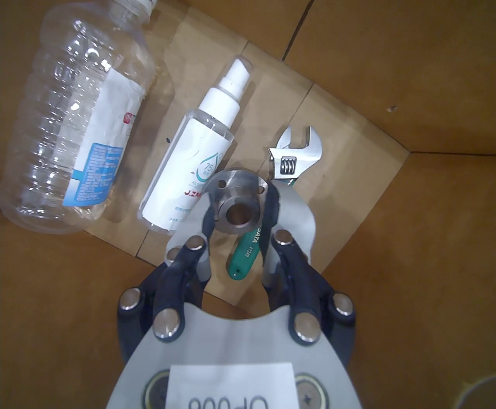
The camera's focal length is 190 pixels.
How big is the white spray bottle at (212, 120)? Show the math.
Real span ~ 14.3 cm
Opposite edges: (153, 230), (246, 59)
Span in pixels = sqrt((246 - 153)**2 + (230 - 59)**2) = 195 px
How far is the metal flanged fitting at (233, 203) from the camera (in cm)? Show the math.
Real span ~ 4.5 cm
Opposite edges: (229, 233), (238, 168)
Span in pixels = sqrt((238 - 229)**2 + (233 - 168)**2) = 66 px
Depth = focal length * real span / span in pixels = 190 * 4.5 / 66 = 13.0 cm
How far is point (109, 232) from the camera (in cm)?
17.8
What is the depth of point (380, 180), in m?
0.165
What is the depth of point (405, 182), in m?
0.152
